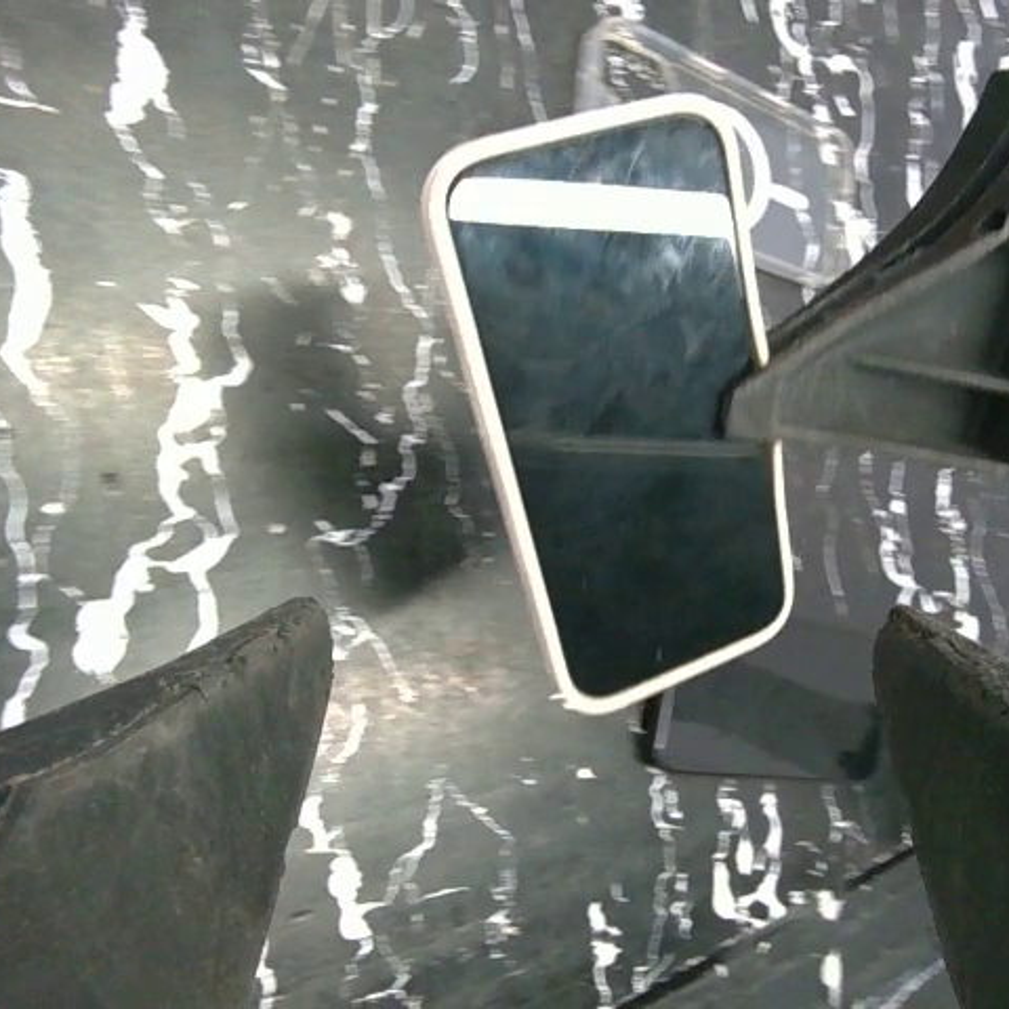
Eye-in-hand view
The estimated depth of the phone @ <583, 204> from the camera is 20.4 cm.
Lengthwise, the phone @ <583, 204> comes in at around 14.6 cm.
